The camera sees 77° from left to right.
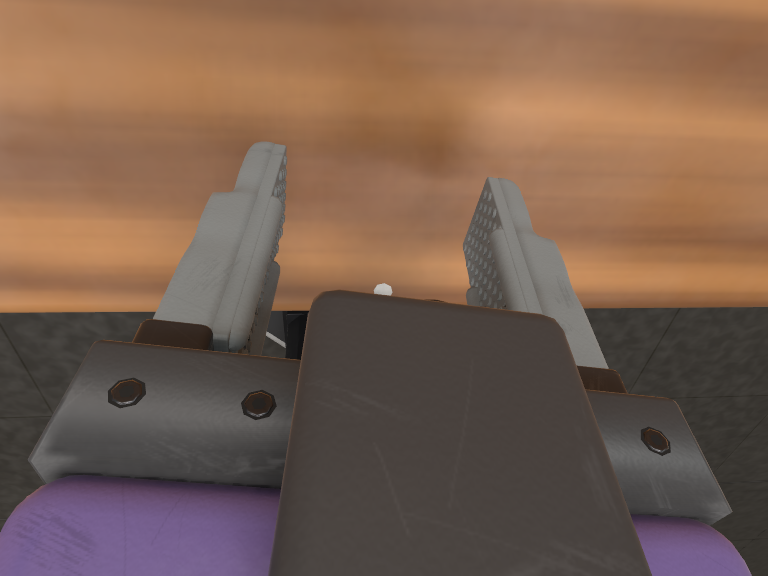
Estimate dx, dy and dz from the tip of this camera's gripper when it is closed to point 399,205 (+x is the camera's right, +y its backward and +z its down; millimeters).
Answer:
(7, -38, -4)

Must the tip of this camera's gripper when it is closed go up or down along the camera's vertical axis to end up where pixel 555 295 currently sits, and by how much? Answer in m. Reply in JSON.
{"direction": "down", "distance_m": 0.031}

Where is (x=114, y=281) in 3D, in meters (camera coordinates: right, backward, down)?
(-0.114, -0.205, -0.003)

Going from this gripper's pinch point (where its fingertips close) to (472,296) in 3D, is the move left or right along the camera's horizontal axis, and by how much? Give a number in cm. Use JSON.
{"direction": "right", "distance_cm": 2.7}

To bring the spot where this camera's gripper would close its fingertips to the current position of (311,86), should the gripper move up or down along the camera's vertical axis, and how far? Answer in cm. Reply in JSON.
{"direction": "up", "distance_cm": 3.9}

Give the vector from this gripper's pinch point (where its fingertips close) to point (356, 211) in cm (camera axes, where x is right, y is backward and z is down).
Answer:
(-1.0, -3.8, -0.2)

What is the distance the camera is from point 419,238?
0.671 ft

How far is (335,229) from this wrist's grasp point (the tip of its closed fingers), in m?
0.05

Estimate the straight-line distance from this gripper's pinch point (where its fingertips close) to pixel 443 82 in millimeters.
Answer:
47

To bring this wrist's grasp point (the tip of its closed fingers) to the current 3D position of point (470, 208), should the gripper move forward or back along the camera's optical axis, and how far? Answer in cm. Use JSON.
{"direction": "forward", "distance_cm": 4.2}

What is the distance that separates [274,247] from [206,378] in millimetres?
77

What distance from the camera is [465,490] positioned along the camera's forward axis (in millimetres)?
41

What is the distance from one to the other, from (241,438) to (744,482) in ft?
8.86

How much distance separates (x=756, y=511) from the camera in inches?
90.29

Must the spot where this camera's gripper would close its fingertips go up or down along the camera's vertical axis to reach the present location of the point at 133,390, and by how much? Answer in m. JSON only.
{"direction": "down", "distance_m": 0.043}

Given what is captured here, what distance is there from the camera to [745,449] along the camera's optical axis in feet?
6.27

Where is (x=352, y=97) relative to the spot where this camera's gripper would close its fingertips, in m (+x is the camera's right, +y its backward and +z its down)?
(-0.010, -0.010, -0.037)

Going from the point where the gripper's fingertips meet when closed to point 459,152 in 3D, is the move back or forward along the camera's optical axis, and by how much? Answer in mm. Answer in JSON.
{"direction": "forward", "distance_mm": 26}

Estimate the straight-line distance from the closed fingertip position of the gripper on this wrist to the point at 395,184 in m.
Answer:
0.03

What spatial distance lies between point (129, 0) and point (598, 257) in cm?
20.2
